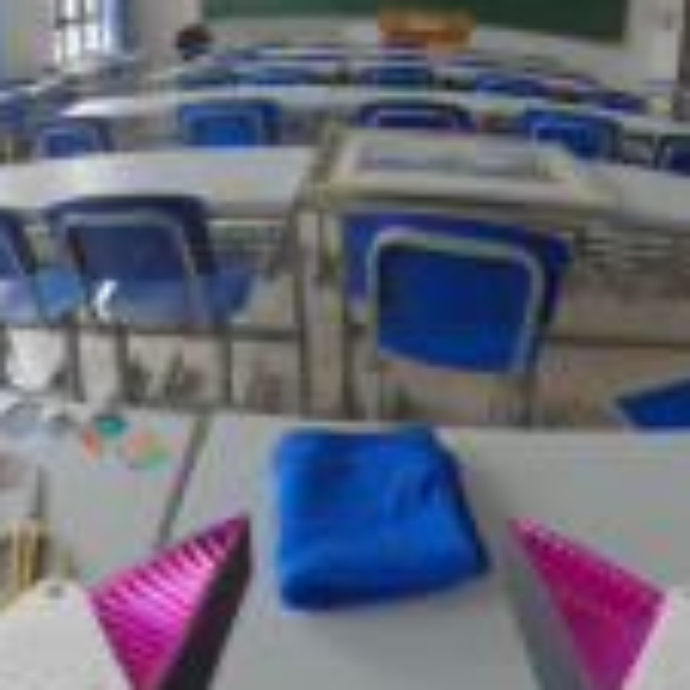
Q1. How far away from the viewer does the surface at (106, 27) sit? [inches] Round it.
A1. Around 216 in

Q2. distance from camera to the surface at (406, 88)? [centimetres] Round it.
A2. Around 241 cm

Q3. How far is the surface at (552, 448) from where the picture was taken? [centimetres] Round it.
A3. Around 47 cm

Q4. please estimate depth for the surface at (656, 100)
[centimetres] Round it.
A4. Around 487 cm

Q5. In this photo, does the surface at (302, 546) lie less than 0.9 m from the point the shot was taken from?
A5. Yep

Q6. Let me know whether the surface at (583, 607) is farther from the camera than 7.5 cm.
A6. Yep

